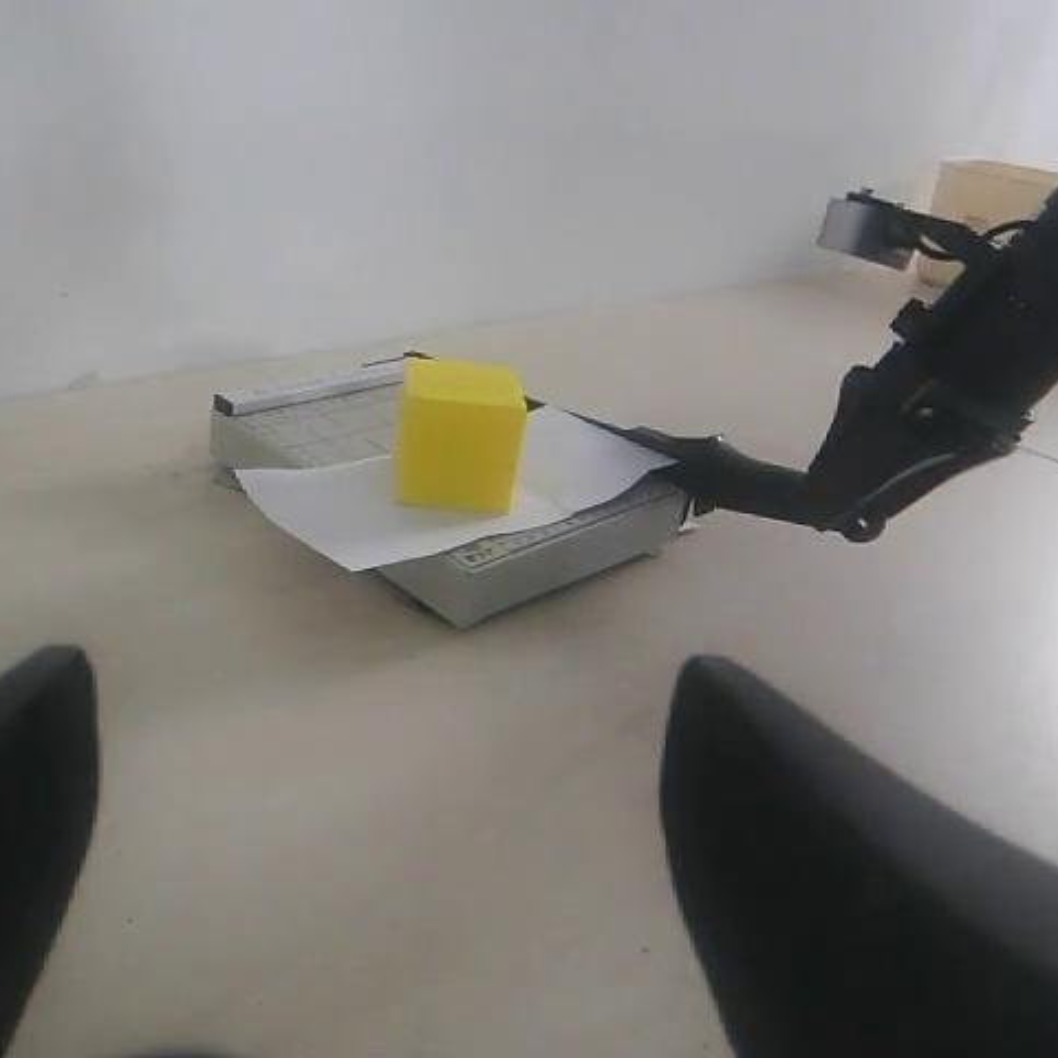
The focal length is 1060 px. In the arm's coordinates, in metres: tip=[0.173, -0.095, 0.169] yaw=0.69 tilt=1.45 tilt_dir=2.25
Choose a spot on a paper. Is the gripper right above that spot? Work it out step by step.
Paper: at (340, 497)
Where the gripper would land: below the image
Error right in the image ~ 0.000 m
Error up in the image ~ 0.393 m
Image right, in the arm's axes = (cos(yaw), sin(yaw)) = (cos(0.69), sin(0.69)) = (0.771, 0.637)
Image up, in the arm's axes = (-sin(yaw), cos(yaw)) = (-0.637, 0.771)
Move = error right * image right + error up * image up = 0.000 * (0.771, 0.637) + 0.393 * (-0.637, 0.771) = (-0.250, 0.303) m
Goal = tip + move = (0.173, -0.095) + (-0.250, 0.303) = (-0.077, 0.208) m
Length of the move = sqrt((-0.250)**2 + 0.303**2) = 0.393 m
Lined up (within 0.02 m)? 0.393 >= 0.02, so no
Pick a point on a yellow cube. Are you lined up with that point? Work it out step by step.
Yellow cube: at (463, 437)
Where the gripper would land: below the image
Error right in the image ~ 0.059 m
Error up in the image ~ 0.392 m
Image right, in the arm's axes = (cos(yaw), sin(yaw)) = (cos(0.69), sin(0.69)) = (0.771, 0.637)
Image up, in the arm's axes = (-sin(yaw), cos(yaw)) = (-0.637, 0.771)
Move = error right * image right + error up * image up = 0.059 * (0.771, 0.637) + 0.392 * (-0.637, 0.771) = (-0.204, 0.340) m
Goal = tip + move = (0.173, -0.095) + (-0.204, 0.340) = (-0.031, 0.245) m
Length of the move = sqrt((-0.204)**2 + 0.340**2) = 0.397 m
Lined up (within 0.02 m)? 0.397 >= 0.02, so no
